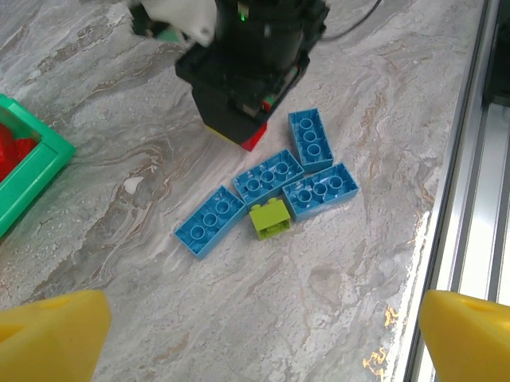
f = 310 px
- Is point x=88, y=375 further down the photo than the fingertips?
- Yes.
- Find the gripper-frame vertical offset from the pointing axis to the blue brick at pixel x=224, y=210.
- Down 0.07 m.
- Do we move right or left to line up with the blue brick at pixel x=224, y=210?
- Left.
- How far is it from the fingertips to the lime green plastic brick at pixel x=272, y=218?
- Roughly 0.18 m.
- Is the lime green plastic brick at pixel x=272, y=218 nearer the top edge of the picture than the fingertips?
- Yes.
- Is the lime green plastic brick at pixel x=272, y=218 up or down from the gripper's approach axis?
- Down.
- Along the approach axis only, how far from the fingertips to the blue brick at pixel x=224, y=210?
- Roughly 0.19 m.
